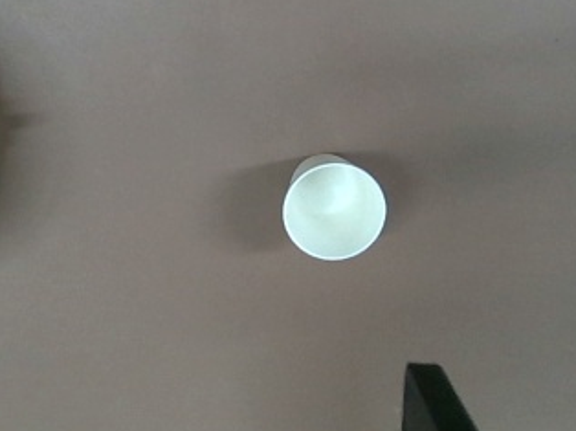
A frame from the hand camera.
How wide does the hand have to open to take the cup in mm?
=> Approx. 76mm.
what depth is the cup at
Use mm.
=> Approx. 533mm.
